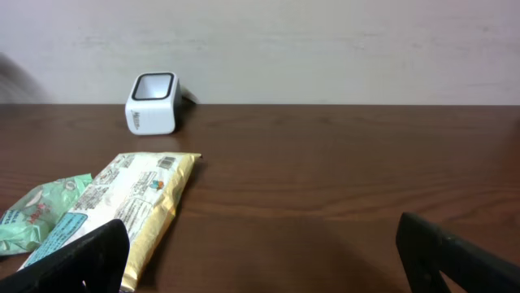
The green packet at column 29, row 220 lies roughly 0.301 meters from the fingertips.
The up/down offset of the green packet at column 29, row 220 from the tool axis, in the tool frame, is 0.113 meters down.
